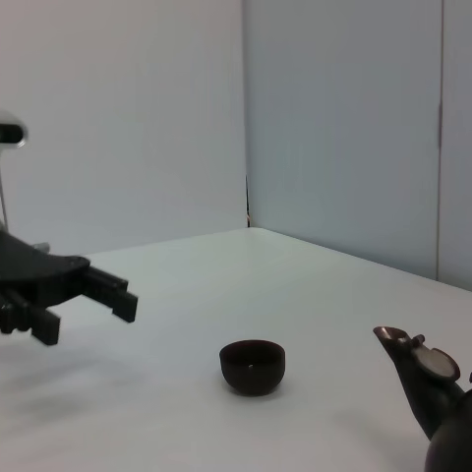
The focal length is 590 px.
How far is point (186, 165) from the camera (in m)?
0.957
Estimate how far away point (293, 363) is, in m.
0.508
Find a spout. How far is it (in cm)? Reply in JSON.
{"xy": [429, 373], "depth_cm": 29.5}
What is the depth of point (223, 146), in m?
0.984
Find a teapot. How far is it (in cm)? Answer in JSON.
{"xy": [461, 422], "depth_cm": 26.7}
